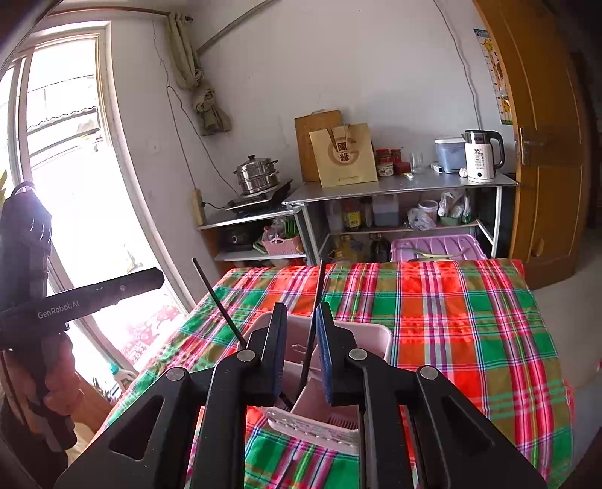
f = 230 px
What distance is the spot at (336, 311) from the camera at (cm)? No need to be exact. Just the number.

43

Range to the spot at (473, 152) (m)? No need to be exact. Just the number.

0.74

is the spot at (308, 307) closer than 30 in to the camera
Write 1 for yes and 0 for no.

1

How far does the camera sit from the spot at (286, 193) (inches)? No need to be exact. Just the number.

57

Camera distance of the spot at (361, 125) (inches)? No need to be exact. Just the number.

40

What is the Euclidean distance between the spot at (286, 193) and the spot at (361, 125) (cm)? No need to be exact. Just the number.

64

